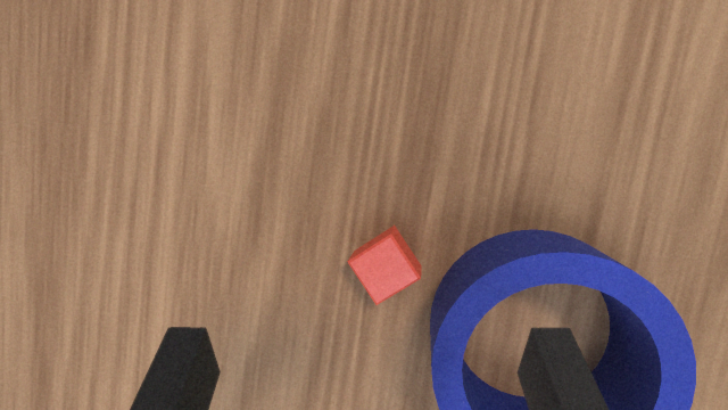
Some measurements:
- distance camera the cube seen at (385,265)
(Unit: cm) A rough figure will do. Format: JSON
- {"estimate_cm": 20}
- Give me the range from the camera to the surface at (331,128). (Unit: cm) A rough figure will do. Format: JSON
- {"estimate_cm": 22}
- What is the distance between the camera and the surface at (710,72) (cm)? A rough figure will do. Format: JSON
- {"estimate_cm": 20}
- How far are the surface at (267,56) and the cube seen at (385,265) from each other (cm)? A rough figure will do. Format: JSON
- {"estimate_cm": 12}
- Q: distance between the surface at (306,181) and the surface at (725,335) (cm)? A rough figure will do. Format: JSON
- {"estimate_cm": 22}
